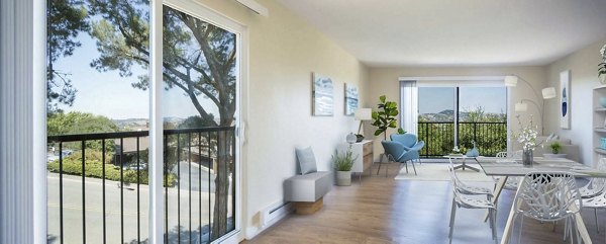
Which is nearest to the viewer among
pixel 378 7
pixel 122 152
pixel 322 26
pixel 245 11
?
pixel 122 152

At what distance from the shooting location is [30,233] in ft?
6.08

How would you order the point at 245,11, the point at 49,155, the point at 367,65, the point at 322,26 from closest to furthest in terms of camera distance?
the point at 49,155, the point at 245,11, the point at 322,26, the point at 367,65

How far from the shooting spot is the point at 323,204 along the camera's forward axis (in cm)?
534

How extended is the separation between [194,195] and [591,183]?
3.88 m

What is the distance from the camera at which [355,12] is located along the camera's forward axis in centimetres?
504

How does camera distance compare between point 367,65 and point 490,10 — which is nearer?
point 490,10

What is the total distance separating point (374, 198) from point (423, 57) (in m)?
4.05

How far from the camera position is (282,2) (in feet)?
15.3

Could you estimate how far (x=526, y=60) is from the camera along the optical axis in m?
9.16

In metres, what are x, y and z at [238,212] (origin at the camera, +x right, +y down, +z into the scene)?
(-0.56, 0.78, 3.78)

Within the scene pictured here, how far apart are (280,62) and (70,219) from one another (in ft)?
9.63

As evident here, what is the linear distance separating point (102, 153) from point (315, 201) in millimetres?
2939

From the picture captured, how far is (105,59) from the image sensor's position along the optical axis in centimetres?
229

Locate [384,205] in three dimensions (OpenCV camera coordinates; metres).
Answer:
(0.99, 1.01, 5.32)

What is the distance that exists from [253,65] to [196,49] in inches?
35.0

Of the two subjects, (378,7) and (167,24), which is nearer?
(167,24)

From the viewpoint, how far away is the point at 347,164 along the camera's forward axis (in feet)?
22.5

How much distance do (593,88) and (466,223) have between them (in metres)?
4.28

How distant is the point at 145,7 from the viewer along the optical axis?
264 centimetres

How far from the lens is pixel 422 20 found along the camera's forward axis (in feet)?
17.7

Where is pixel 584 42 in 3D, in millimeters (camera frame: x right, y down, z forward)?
(4482, -1271, 6941)

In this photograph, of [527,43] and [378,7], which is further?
[527,43]
